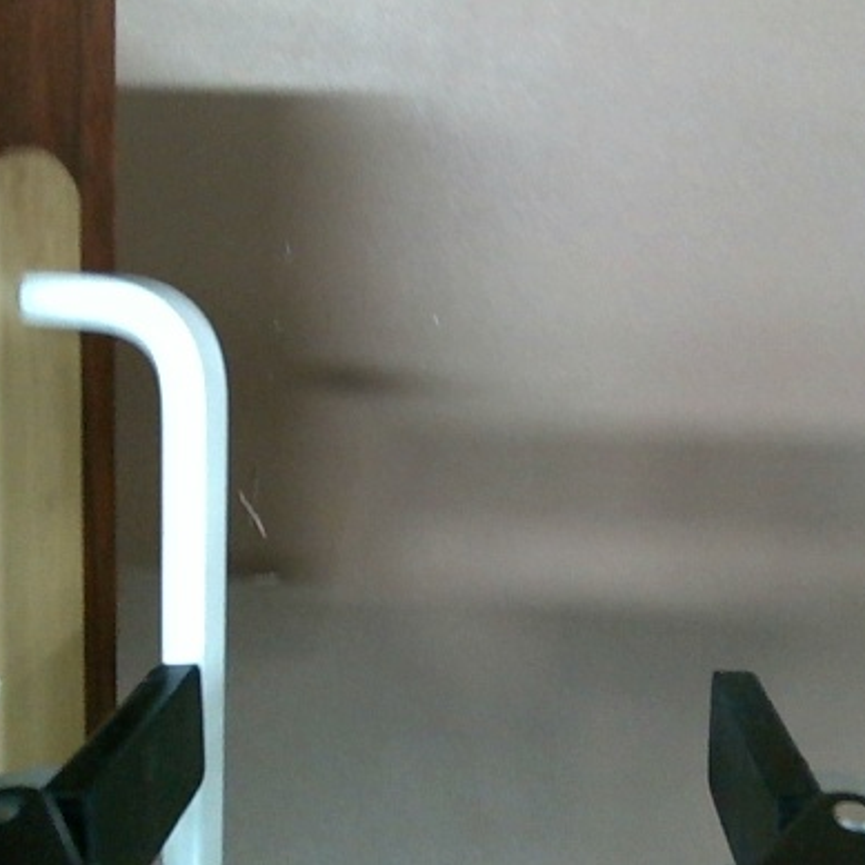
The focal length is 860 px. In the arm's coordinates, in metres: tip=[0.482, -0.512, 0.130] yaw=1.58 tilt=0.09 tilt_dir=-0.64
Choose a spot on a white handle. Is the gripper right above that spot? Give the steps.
White handle: at (147, 314)
Spot straight below the gripper: (506, 477)
Gap right in the picture ≈ -0.049 m
Gap up in the picture ≈ 0.073 m
Picture right, in the arm's axes = (cos(yaw), sin(yaw)) = (cos(1.58), sin(1.58)) = (-0.009, 1.000)
Picture up, in the arm's axes = (-sin(yaw), cos(yaw)) = (-1.000, -0.009)
Move = gap right × picture right + gap up × picture up = -0.049 × (-0.009, 1.000) + 0.073 × (-1.000, -0.009) = (-0.073, -0.050) m
Goal = tip + move = (0.482, -0.512) + (-0.073, -0.050) = (0.409, -0.562) m
Length of the move = √((-0.073)² + (-0.050)²) = 0.088 m
Lined up (within 0.02 m)? 0.088 ≥ 0.02, so no
